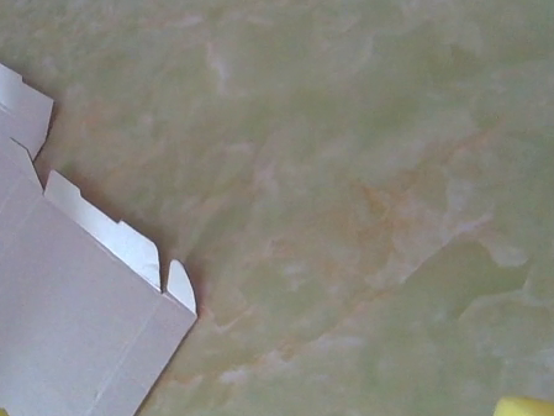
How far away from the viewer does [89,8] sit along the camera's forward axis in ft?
1.178

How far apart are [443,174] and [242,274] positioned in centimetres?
10.5

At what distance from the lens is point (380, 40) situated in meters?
0.250

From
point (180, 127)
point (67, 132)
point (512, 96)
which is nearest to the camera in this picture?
point (512, 96)

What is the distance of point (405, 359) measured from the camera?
0.200 m

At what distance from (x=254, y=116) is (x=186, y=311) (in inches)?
4.41

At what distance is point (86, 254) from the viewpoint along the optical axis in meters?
0.289

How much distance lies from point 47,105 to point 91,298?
0.155 m

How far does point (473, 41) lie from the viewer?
230 millimetres

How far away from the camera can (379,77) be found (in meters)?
0.244

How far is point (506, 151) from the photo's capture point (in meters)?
0.210

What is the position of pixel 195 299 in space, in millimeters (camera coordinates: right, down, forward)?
(-43, 48, 248)

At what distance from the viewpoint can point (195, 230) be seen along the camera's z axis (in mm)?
261

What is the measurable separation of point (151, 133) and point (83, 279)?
9.9 centimetres

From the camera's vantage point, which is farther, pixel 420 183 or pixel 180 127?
pixel 180 127

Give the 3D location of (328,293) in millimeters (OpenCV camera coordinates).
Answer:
(24, 39, 222)

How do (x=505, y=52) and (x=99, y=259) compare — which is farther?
(x=99, y=259)

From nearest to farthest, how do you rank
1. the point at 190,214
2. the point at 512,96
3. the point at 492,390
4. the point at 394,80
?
the point at 492,390
the point at 512,96
the point at 394,80
the point at 190,214

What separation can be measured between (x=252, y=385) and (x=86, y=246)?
0.461ft

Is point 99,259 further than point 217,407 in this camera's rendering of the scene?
Yes

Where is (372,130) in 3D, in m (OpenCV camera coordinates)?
(0.045, -0.037, 0.237)

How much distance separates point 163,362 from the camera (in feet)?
0.803

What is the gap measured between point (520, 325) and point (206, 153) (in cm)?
17.6
